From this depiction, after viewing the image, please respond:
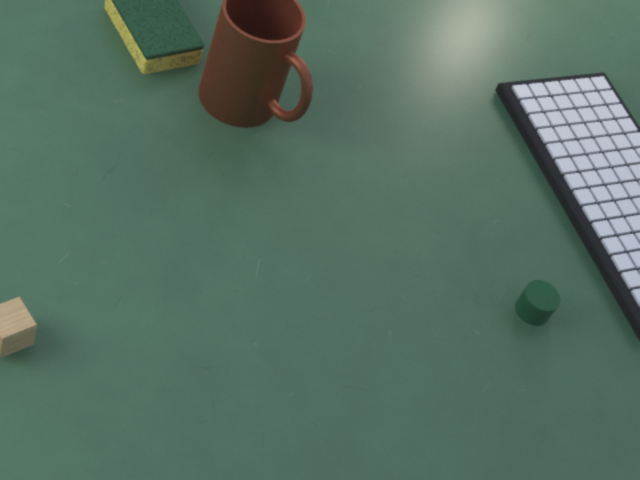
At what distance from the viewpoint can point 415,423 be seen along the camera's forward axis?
985 mm

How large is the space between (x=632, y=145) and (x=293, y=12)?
372 millimetres

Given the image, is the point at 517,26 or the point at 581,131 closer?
the point at 581,131

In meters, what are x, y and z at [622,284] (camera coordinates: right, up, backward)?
(0.269, -0.040, -1.116)

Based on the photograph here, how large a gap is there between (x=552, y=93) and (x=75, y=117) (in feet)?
1.545

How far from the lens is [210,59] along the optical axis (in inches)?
43.11

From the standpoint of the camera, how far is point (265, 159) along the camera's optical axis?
1.111 meters

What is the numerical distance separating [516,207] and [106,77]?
0.391 metres

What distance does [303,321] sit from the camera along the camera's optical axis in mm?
1016

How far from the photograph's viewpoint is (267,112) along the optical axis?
1.125m

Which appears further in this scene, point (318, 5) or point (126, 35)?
point (318, 5)

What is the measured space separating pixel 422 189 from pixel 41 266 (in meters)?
0.356

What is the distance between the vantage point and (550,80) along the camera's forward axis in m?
1.258

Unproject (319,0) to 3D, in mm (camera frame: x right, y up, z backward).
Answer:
(-1, 240, -1260)

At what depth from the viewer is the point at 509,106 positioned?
122.7cm

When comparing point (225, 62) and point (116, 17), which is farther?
point (116, 17)

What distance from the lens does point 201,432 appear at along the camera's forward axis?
93.0 centimetres

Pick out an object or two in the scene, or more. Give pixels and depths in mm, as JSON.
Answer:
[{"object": "cylinder", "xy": [537, 302], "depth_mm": 1063}]
